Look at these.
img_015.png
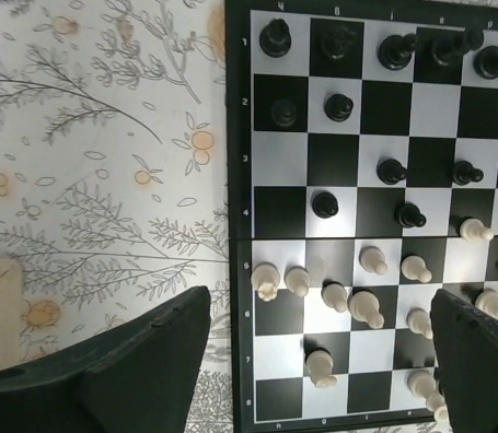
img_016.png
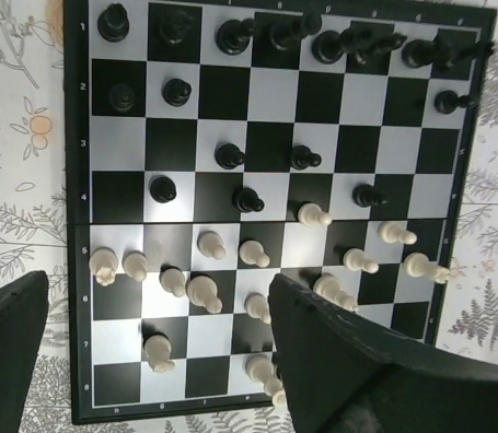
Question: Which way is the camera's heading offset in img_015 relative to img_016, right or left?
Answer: left

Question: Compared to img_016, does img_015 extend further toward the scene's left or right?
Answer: left

